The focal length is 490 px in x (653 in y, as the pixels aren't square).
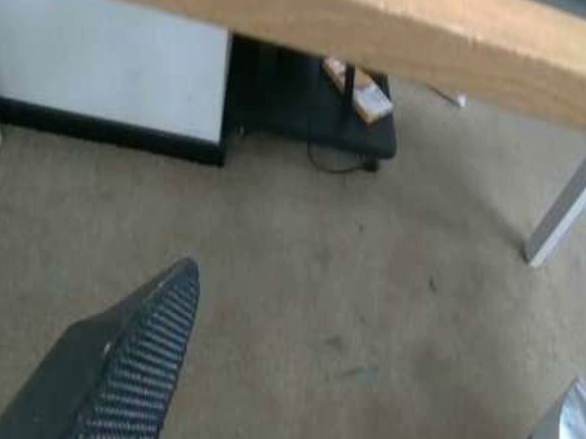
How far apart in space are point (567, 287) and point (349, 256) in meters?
0.571

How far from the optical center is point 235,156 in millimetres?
1115

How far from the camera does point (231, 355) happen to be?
2.843 feet

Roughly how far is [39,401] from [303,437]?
0.775m

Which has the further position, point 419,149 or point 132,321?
point 419,149

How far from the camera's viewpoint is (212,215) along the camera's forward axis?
3.343 ft

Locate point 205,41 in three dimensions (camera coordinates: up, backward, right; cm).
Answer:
(24.7, -91.9, -15.7)

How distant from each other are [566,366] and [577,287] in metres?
0.210

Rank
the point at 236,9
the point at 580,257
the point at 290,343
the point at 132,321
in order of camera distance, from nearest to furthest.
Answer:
the point at 132,321 → the point at 236,9 → the point at 290,343 → the point at 580,257

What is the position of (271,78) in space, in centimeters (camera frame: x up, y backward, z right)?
(23.6, -110.3, -4.3)

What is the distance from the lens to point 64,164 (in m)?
1.010

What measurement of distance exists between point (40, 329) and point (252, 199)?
16.83 inches

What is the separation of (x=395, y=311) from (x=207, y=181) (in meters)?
0.451

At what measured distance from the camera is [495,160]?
1.325 metres

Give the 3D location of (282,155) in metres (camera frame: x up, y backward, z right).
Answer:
(0.111, -1.150, -0.019)

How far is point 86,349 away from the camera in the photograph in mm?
94

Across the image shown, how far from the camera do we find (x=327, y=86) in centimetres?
120.0

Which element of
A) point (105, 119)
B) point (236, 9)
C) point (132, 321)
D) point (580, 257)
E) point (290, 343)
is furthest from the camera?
point (580, 257)

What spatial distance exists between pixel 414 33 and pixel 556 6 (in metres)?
0.082

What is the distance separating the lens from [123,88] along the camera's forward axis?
0.984 metres

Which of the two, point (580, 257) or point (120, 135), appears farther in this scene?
point (580, 257)

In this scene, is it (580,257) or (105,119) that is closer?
(105,119)

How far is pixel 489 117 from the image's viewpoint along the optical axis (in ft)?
4.692
